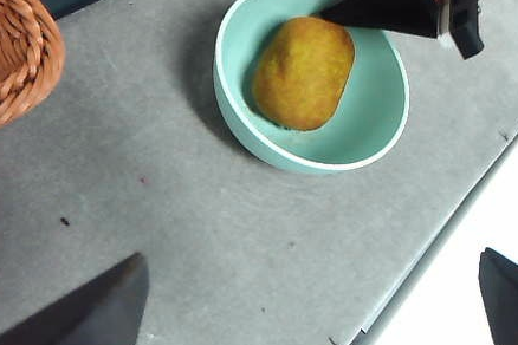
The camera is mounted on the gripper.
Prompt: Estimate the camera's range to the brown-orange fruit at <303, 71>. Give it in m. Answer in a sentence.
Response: Seen from the camera, the brown-orange fruit at <303, 71> lies at a depth of 0.314 m.

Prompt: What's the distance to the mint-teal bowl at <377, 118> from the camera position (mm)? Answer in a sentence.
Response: The camera sees the mint-teal bowl at <377, 118> at a depth of 333 mm.

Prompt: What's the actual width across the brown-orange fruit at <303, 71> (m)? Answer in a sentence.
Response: The breadth of the brown-orange fruit at <303, 71> is about 0.055 m.

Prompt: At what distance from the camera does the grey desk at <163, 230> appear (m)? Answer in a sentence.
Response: The range from the camera to the grey desk at <163, 230> is 0.289 m.

